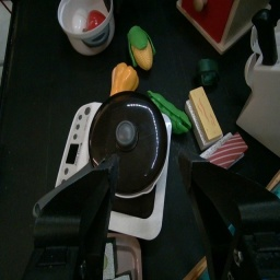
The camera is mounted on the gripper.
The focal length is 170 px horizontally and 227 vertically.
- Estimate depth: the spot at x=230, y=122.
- Approx. 306 mm.
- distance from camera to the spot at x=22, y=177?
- Approx. 304 mm.
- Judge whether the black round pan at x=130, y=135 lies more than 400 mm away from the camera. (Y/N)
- N.
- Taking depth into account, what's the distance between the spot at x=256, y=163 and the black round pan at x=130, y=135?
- Approx. 215 mm.
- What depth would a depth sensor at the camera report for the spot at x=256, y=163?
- Approx. 280 mm.
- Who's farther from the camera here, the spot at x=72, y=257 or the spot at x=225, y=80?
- The spot at x=225, y=80.
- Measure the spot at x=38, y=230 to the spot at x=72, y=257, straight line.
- Approx. 16 mm.
